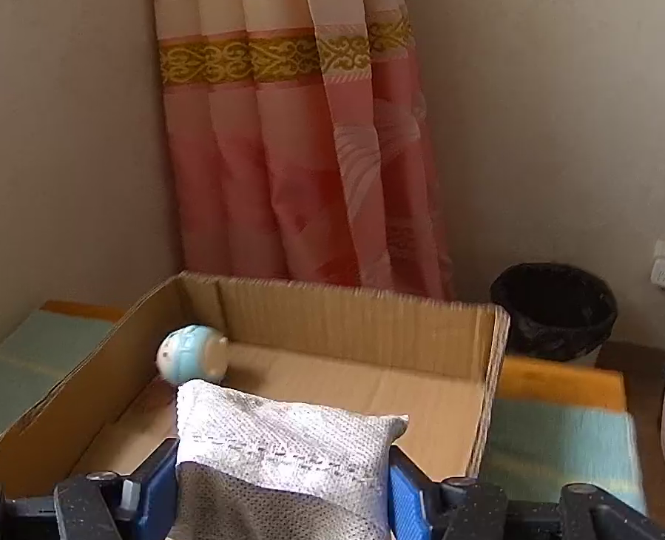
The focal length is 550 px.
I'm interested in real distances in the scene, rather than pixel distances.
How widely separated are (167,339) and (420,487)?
0.314 m

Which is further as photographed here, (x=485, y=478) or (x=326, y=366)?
(x=326, y=366)

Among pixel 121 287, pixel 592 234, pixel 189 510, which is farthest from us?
pixel 592 234

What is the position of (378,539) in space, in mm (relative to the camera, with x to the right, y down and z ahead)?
(11, 59, 112)

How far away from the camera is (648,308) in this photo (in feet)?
3.599

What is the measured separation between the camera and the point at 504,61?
959 mm

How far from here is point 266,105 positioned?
0.704 meters

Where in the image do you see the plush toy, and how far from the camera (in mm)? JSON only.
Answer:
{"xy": [193, 353], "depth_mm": 375}

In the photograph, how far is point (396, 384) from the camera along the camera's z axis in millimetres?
388

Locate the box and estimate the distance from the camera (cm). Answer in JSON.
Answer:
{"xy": [44, 411], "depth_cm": 29.9}

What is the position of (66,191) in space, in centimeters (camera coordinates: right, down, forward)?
(-30.7, -9.8, 58.5)

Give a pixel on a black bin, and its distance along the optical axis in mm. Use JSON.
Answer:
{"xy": [554, 311], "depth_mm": 1102}

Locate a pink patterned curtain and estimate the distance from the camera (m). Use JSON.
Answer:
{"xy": [302, 115], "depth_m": 0.712}

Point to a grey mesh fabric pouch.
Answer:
(288, 448)

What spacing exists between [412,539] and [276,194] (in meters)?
0.686

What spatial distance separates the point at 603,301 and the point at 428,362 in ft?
2.573

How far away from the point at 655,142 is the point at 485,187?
37.1 cm

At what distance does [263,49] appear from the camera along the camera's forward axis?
26.38 inches

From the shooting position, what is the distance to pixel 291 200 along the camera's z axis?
2.497 feet

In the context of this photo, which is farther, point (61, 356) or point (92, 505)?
point (61, 356)

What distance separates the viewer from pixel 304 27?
66.5 cm

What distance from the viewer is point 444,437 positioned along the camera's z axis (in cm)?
33.9
